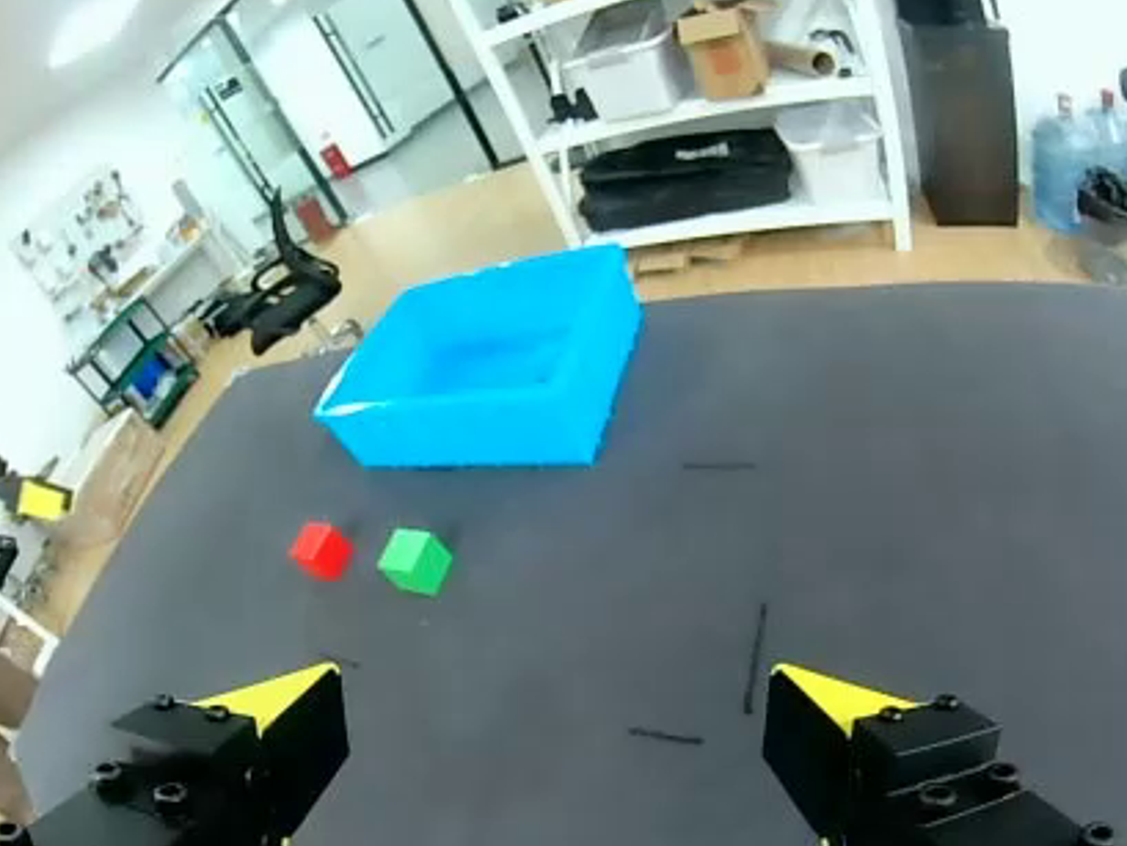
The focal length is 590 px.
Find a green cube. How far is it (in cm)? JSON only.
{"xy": [411, 560], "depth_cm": 35.1}
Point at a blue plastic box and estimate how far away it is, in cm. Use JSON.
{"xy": [483, 359], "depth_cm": 51.7}
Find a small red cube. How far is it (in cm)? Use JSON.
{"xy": [318, 549], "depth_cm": 39.7}
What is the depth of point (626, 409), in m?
0.409
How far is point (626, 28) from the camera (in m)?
1.308
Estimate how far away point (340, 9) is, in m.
2.661
